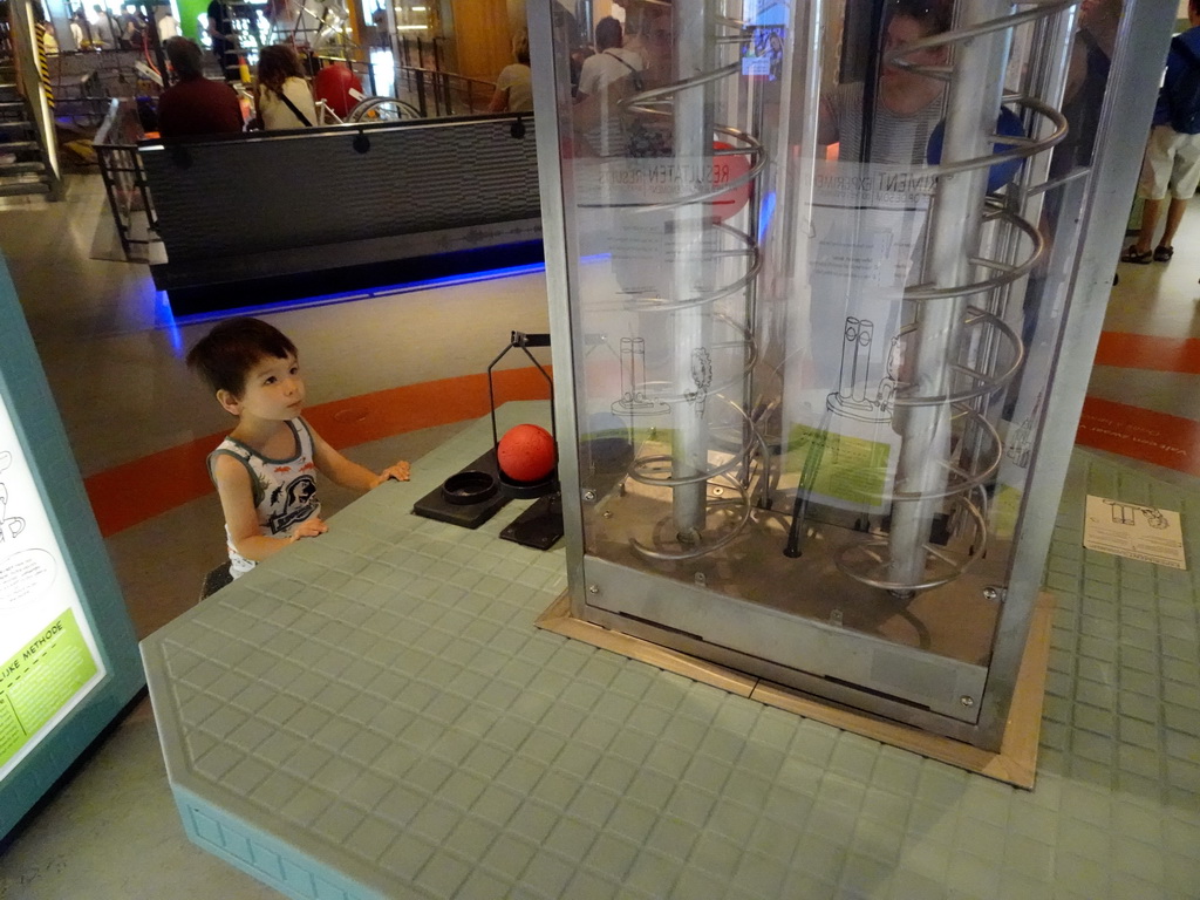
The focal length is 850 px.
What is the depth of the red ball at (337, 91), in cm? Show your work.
Edges: (316, 72), (358, 103)
Real size ≈ 24.9 cm
Size in pixels = √((358 - 316)² + (103 - 72)²) = 52 px
Depth = focal length × real size / size in pixels = 850 × 24.9 / 52 = 407.0 cm
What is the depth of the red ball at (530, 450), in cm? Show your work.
Edges: (526, 423), (526, 484)
Real size ≈ 6.8 cm
Size in pixels = 484 - 423 = 61 px
Depth = focal length × real size / size in pixels = 850 × 6.8 / 61 = 94.8 cm
